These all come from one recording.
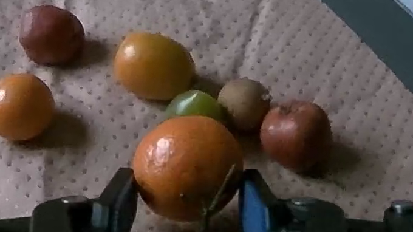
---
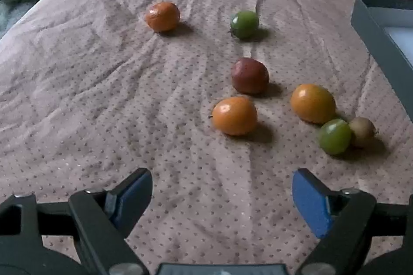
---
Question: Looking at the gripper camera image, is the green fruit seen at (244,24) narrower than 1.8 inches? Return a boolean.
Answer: true

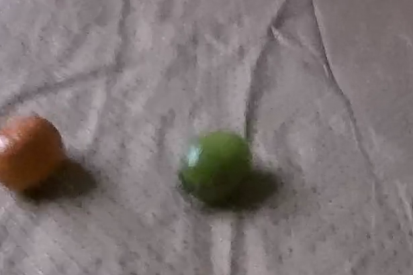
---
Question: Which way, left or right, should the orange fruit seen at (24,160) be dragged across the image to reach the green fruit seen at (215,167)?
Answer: right

